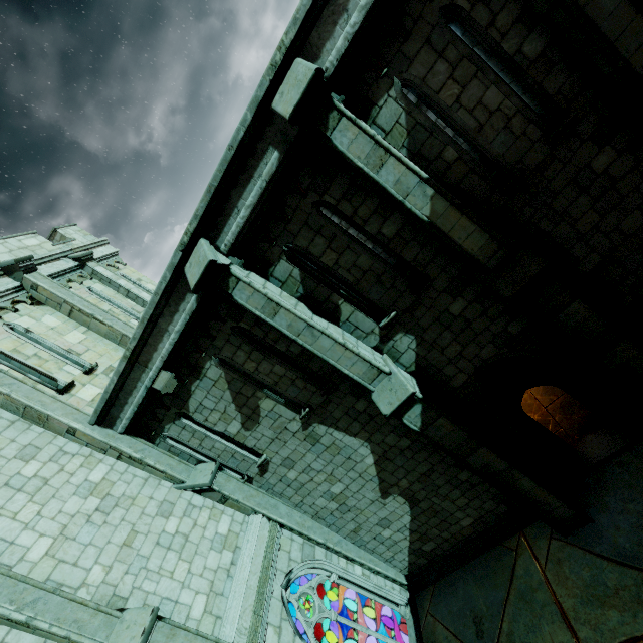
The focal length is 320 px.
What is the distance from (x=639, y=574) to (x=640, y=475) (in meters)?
1.85

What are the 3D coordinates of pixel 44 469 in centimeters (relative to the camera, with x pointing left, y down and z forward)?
(613, 328, 712)

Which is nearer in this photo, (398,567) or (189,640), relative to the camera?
(189,640)

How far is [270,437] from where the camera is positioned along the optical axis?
8.26 m

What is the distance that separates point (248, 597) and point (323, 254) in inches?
297

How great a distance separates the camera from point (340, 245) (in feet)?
20.1

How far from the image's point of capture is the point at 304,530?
8891 millimetres

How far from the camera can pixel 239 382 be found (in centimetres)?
759

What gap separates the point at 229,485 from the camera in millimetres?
8570

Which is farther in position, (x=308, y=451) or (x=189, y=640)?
(x=308, y=451)

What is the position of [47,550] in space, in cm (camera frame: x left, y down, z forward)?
(523, 437, 614)

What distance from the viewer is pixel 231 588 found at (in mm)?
7141

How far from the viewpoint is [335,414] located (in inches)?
307

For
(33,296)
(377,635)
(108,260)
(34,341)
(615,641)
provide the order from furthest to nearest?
(108,260) > (33,296) > (34,341) > (377,635) > (615,641)

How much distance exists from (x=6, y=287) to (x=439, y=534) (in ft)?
47.9

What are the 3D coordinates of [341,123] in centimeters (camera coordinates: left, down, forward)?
(-30, -302, 489)

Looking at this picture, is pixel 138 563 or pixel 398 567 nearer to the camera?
pixel 138 563

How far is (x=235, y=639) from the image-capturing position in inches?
250

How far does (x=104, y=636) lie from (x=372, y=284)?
25.4ft

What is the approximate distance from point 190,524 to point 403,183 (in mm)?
8841

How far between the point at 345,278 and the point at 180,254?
3.14 m

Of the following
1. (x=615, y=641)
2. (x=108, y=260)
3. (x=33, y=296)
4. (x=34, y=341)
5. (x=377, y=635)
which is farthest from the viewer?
(x=108, y=260)

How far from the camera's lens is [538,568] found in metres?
7.43
